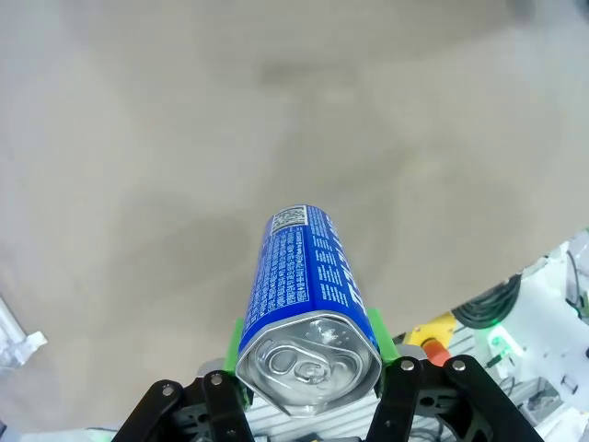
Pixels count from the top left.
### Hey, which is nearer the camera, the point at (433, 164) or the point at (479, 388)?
Looks like the point at (479, 388).

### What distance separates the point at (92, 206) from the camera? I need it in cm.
About 26.7 centimeters.

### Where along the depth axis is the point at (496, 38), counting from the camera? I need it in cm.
24.8 centimeters.

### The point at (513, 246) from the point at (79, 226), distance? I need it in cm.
~45.5 centimeters

